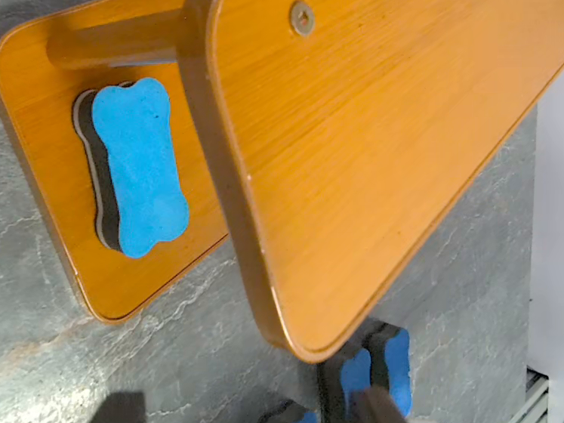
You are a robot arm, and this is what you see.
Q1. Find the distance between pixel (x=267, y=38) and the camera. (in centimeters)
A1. Approximately 11.0cm.

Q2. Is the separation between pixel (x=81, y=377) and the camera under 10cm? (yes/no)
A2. No.

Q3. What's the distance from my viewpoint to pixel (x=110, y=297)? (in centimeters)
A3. Approximately 23.9cm.

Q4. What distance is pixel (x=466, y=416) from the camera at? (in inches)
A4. Approximately 23.4in.

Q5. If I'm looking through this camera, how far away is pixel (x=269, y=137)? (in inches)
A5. Approximately 4.5in.

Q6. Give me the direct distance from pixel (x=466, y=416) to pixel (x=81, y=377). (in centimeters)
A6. Approximately 46.7cm.

